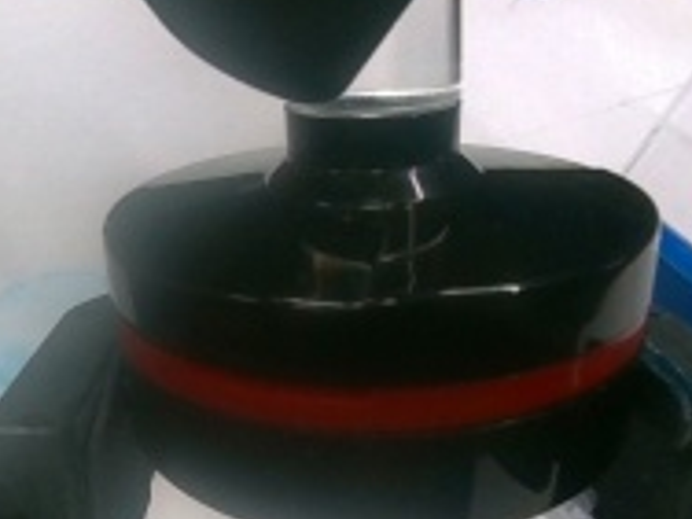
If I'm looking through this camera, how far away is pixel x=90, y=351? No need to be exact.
~0.08 meters.
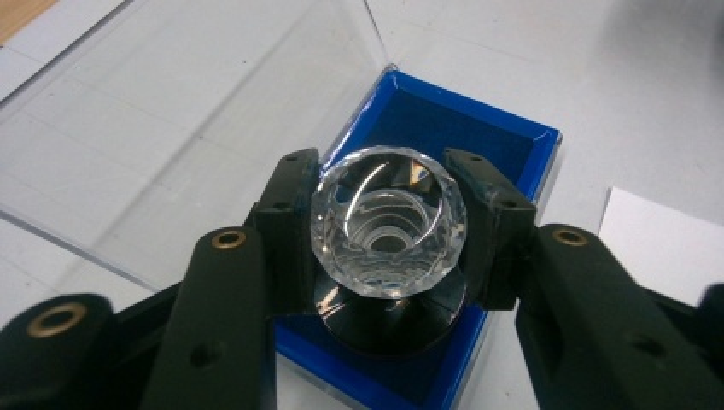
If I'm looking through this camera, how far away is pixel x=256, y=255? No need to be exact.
~0.07 meters.
